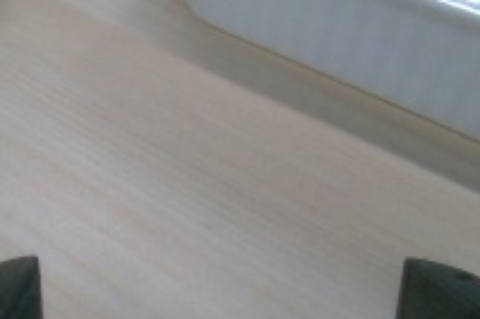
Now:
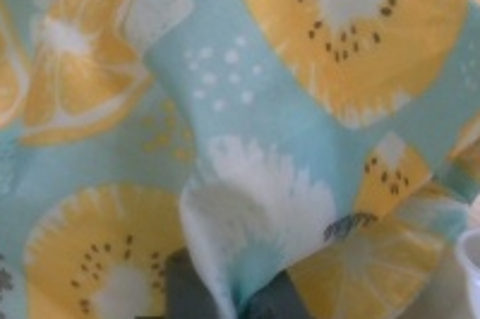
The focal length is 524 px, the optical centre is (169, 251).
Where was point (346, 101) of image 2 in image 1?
out of view
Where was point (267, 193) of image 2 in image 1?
out of view
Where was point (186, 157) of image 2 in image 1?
out of view
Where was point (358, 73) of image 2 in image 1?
out of view
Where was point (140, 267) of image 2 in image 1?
out of view
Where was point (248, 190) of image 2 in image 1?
out of view
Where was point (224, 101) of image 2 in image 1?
out of view
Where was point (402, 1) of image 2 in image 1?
out of view
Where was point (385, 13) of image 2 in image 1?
out of view
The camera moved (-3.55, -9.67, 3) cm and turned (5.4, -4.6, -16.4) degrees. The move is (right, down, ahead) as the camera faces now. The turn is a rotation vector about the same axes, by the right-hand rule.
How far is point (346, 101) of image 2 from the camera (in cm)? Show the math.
In image 1: out of view, so can't triangulate
Depth by eye ≈ 9.1 cm
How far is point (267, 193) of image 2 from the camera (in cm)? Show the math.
In image 1: out of view, so can't triangulate
Depth by eye ≈ 8.6 cm
